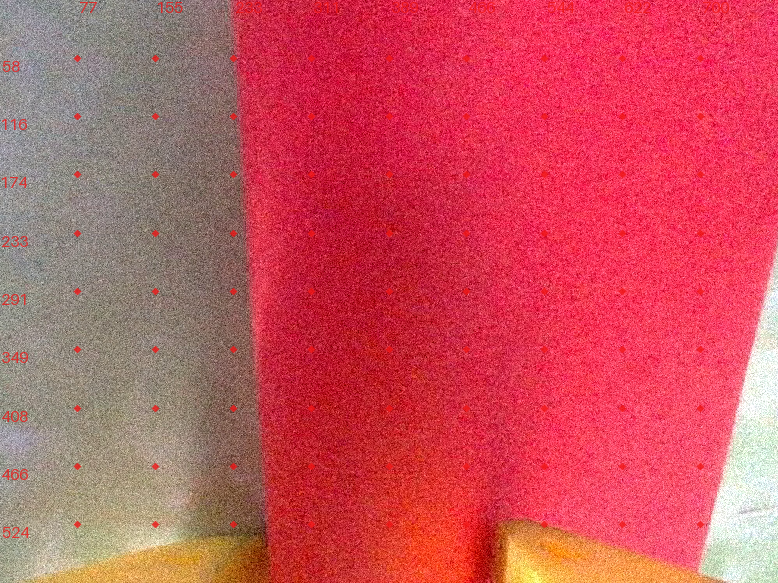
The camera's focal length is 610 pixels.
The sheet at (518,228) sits 48 mm from the gripper's fingertips.
